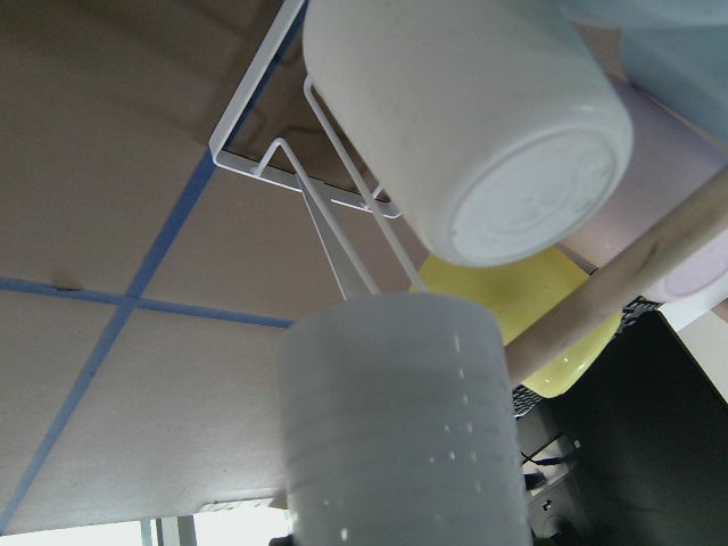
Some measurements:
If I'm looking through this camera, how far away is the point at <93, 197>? The depth is 27.8 centimeters.
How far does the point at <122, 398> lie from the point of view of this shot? The depth is 42.9 centimeters.
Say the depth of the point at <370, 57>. It's 13.4 centimeters away.
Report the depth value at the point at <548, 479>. Its depth is about 67.9 centimeters.
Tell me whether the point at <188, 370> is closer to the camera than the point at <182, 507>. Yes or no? yes
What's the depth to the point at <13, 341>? Somewhere near 34.0 centimeters.
